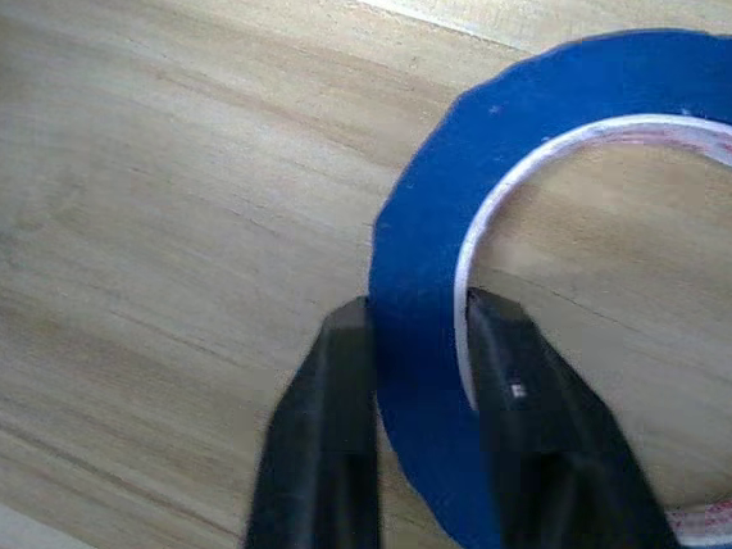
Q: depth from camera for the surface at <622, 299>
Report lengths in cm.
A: 10.8
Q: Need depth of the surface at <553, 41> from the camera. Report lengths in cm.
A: 11.2
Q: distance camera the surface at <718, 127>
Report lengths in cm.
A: 9.4
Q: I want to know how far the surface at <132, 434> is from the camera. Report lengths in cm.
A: 12.6
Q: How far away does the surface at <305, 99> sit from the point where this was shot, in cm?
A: 12.0
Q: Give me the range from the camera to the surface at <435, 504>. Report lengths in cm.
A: 9.8
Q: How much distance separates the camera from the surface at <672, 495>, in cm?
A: 10.6
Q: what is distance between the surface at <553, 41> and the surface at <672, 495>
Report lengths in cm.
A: 10.2
